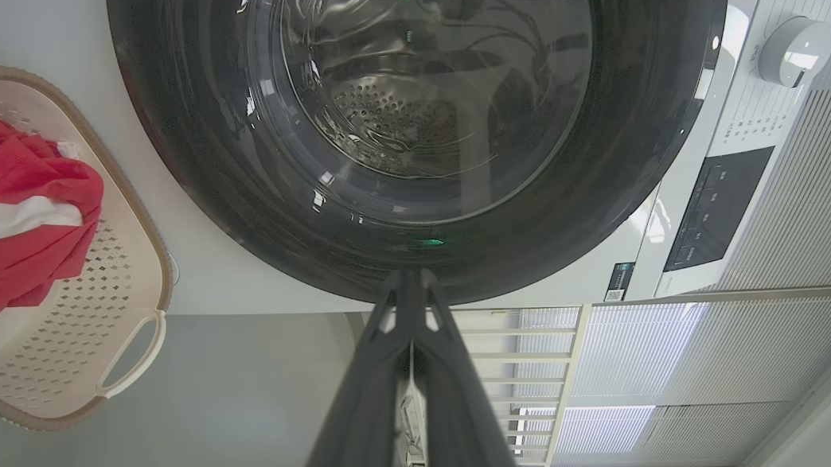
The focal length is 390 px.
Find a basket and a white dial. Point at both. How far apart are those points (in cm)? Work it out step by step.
Basket: at (22, 371), depth ≈ 35.7 cm
White dial: at (801, 43), depth ≈ 29.9 cm
Difference across the image ≈ 74.5 cm
Depth difference = 35.7 − 29.9 = 5.8 cm
Total distance = √(difference across the image² + depth difference²) = √(74.5² + 5.8²) = 74.7 cm
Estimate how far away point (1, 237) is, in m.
0.270
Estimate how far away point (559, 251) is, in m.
0.388
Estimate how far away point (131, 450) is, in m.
0.545
